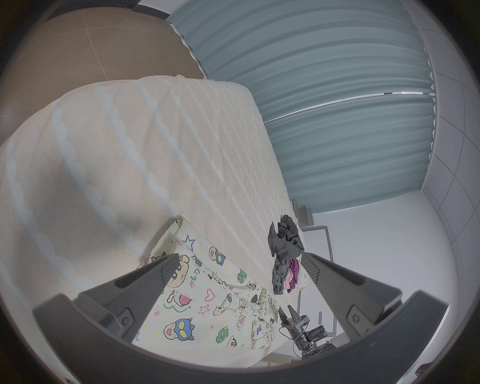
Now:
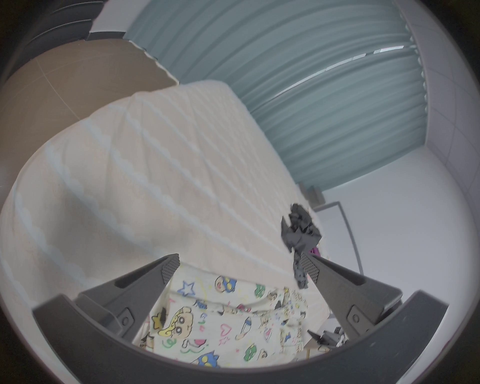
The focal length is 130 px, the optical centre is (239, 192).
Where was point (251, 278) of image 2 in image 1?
[237, 262]
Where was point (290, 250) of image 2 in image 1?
[273, 255]
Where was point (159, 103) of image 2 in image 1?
[196, 90]
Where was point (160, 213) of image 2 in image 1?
[180, 176]
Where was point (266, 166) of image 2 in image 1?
[267, 174]
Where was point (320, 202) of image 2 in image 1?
[308, 223]
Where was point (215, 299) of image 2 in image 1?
[207, 264]
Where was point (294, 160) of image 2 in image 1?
[293, 178]
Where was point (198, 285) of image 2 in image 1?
[197, 244]
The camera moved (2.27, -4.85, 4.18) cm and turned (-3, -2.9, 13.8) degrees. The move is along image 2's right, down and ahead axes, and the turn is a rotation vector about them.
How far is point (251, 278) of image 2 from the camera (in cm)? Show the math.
In image 1: (237, 262)
Lens distortion: too large to triangulate
Depth by eye ≈ 27.7 cm
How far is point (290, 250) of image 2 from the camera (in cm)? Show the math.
In image 1: (273, 255)
Lens distortion: too large to triangulate
Depth by eye ≈ 54.0 cm
